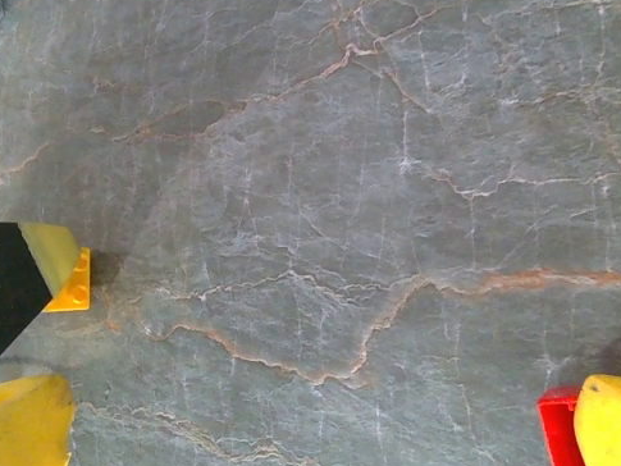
[request] i need the depth for pixel (298, 105)
Report lengths in centimetres. Answer in a sentence.
[reply] Pixel (298, 105) is at a depth of 20.6cm.
[request] How far is the red lego at pixel (558, 453) from me, looking through this camera in centimetres? Answer in a sentence.
[reply] Looking through the camera, the red lego at pixel (558, 453) is about 12.2cm away.
[request] is pixel (209, 28) closer than 54cm to the camera
[reply] Yes
[request] For this image, determine the depth of pixel (329, 103). Report lengths in centimetres. Answer in a sentence.
[reply] The camera sees pixel (329, 103) at a depth of 19.7cm.
[request] Not the pixel distance, the real one: how far is the red lego at pixel (558, 453) from pixel (24, 164) in centimetres? Answer in a sentence.
[reply] The direct distance between the red lego at pixel (558, 453) and pixel (24, 164) works out to 33.6cm.
